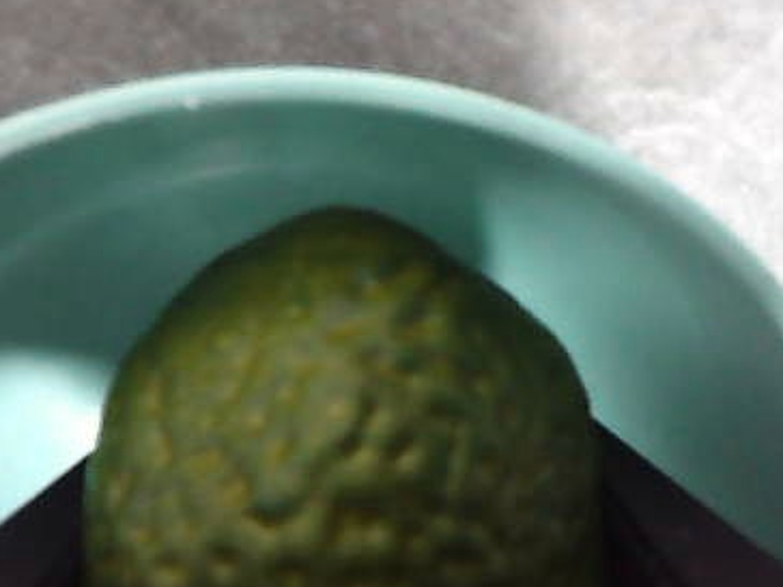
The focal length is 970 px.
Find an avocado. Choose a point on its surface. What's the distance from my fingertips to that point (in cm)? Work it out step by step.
Where the fingertips would meet: at (368, 433), depth ≈ 12.3 cm
Avocado: at (340, 471), depth ≈ 7.1 cm
Forward = object depth − fingertip depth = 7.1 − 12.3 = -5.2 cm
Right of the fingertips ≈ -0.2 cm
Down from the fingertips ≈ -1.0 cm
Total distance = √(forward² + right² + down²) = √((-5.2)² + (-0.2)² + (-1.0)²) = 5.3 cm
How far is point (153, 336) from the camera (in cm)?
8.6
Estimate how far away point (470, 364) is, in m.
0.079
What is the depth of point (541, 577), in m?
0.077
